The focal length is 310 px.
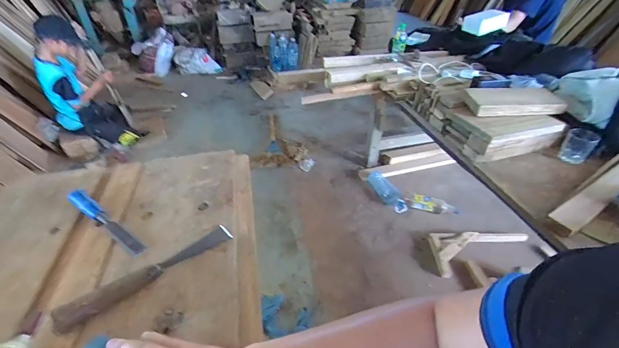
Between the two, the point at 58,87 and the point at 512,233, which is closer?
the point at 512,233

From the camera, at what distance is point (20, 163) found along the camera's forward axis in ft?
6.580

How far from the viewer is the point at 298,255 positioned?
1.549 meters

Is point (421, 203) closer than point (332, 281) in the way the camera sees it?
No

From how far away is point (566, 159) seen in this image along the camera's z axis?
41.69 inches

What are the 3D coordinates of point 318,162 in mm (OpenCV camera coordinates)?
(64, -80, 2207)

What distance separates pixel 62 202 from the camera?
0.598 m

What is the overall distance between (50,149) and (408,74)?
2.531m

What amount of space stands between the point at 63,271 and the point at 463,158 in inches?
43.91

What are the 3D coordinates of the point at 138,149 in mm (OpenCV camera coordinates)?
(-1276, -181, 2335)

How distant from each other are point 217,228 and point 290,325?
0.855 meters

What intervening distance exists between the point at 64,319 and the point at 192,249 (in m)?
0.179

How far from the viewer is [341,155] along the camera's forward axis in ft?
7.545

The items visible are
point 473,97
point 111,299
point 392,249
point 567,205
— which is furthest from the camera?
point 392,249

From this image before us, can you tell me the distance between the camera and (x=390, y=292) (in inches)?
53.73

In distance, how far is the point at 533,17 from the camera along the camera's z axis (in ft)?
7.326

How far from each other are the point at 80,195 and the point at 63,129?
2.118 metres

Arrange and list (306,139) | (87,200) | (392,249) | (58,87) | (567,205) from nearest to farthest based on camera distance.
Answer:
1. (87,200)
2. (567,205)
3. (392,249)
4. (58,87)
5. (306,139)

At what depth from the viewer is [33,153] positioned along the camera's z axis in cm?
212.4

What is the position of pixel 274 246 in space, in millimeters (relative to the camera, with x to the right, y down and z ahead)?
(-177, 361, 1564)

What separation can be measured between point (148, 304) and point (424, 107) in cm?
121.7

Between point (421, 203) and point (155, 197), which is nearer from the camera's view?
point (155, 197)

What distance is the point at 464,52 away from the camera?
164.2cm
